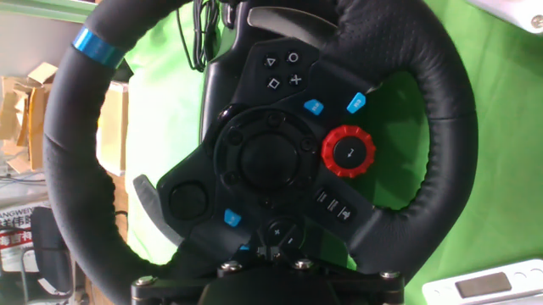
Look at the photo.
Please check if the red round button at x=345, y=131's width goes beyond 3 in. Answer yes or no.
No.
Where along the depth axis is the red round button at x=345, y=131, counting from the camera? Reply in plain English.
10.1 in, roughly.
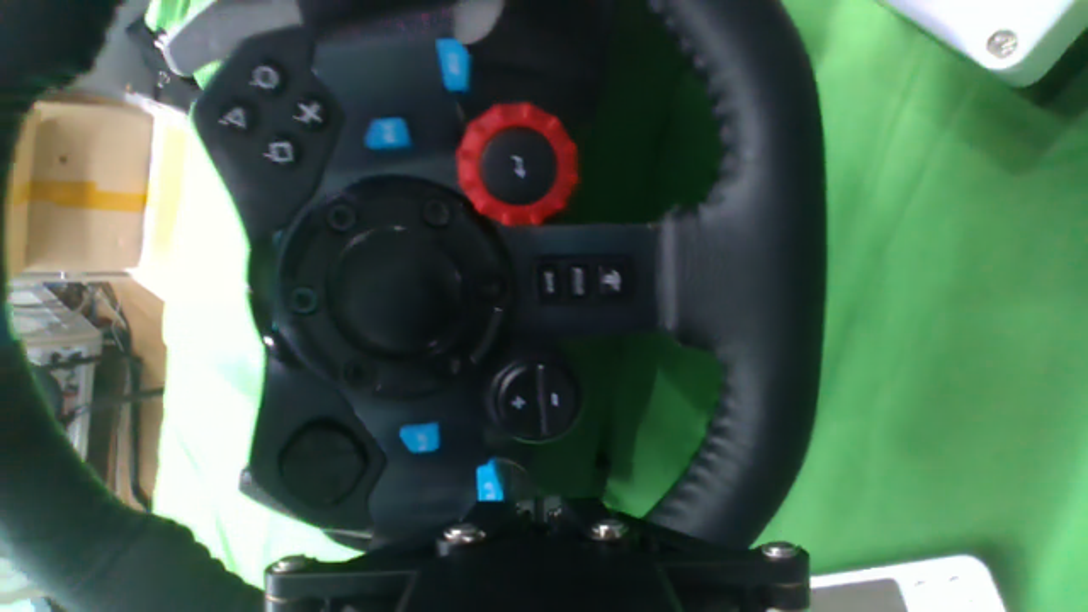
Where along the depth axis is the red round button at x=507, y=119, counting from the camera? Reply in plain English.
8.6 in, roughly.
